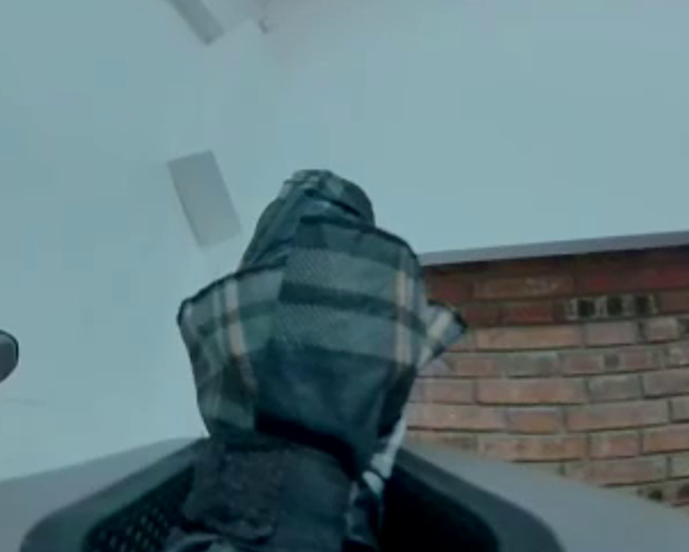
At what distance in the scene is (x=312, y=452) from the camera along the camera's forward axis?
0.073 m

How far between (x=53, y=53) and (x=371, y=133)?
0.744 metres

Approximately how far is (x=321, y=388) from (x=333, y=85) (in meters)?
1.037

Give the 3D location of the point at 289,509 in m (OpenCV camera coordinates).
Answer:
(-0.011, 0.051, 0.067)

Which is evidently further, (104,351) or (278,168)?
(278,168)

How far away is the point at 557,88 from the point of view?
0.722 m

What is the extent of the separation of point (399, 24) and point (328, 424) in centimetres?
120.1

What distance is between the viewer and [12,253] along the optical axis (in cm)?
40.5

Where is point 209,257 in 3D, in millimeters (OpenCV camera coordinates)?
(-342, -46, 830)

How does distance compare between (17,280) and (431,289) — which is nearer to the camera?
(17,280)

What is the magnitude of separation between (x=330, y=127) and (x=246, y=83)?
10.61 inches

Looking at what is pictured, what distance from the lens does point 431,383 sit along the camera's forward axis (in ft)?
2.576

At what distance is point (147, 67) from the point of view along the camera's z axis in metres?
0.698

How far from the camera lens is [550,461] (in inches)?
25.85

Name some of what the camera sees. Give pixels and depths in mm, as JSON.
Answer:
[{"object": "umbrella", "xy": [303, 351], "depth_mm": 78}]

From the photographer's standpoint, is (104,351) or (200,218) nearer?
(104,351)

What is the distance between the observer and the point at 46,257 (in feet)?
1.531

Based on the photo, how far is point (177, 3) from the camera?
0.777 metres
